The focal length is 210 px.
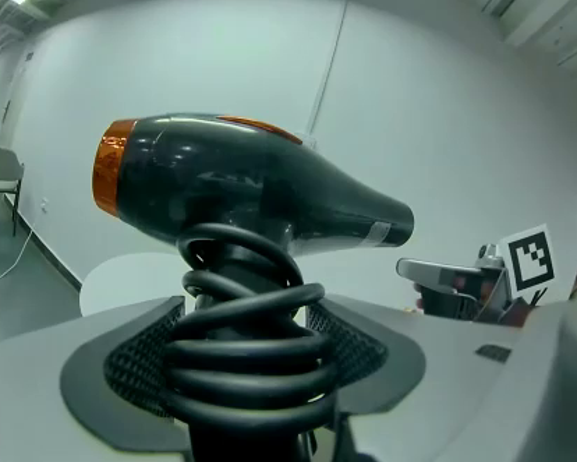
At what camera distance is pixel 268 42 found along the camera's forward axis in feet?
2.524

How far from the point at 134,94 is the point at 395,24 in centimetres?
147.5

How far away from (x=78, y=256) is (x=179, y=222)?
1.634 meters

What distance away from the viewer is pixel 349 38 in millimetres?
751

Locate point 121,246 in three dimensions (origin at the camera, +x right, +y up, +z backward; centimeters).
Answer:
(-92.3, -11.8, -96.3)

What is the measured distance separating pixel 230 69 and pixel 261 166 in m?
1.043

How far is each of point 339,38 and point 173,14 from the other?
1028 millimetres

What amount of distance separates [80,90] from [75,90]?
2.81 inches

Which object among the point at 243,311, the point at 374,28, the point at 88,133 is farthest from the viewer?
the point at 88,133

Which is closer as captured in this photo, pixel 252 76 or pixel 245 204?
pixel 245 204

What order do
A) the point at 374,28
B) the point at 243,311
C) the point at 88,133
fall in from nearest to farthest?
the point at 243,311
the point at 374,28
the point at 88,133

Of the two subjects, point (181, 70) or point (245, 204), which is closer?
point (245, 204)

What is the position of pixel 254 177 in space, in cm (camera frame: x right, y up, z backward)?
(-1.7, 2.7, -10.2)

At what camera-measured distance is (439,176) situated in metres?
0.826

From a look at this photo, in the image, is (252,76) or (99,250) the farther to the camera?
(99,250)

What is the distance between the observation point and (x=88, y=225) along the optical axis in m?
0.970

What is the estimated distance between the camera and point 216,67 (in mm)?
799

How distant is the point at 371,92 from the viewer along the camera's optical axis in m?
0.789

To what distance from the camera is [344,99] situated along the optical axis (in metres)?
0.799

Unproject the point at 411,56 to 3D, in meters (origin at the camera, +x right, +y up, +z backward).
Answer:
(0.628, 0.780, -0.750)

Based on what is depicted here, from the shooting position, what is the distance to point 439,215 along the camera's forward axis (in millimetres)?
848

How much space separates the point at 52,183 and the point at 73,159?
355mm

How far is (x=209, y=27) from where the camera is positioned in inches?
30.01
